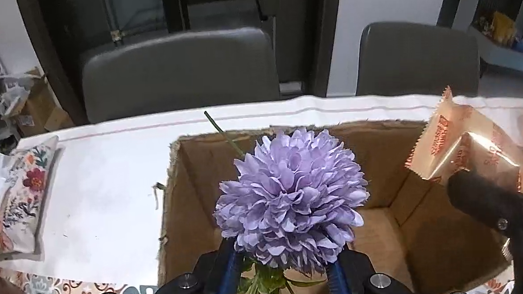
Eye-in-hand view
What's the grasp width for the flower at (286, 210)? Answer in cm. About 4.7 cm across.
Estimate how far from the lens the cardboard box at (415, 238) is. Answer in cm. Looks like 27.0 cm.
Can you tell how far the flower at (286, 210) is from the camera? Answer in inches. The camera is 3.4 in from the flower at (286, 210).
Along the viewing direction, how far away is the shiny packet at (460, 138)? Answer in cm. About 10.9 cm.
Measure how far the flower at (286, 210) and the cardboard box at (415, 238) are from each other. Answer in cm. That's roughly 24.5 cm.
